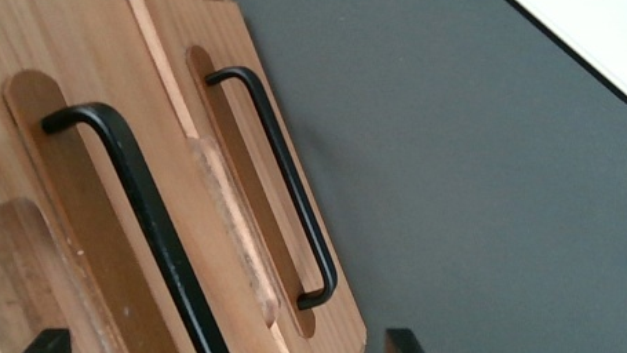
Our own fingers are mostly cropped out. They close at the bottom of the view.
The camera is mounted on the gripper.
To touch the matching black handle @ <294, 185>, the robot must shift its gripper 0.03 meters right, 0.01 meters up and 0.19 meters forward.
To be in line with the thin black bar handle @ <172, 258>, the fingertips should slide 0.02 meters left.
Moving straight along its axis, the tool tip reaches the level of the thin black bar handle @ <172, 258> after 0.06 meters.
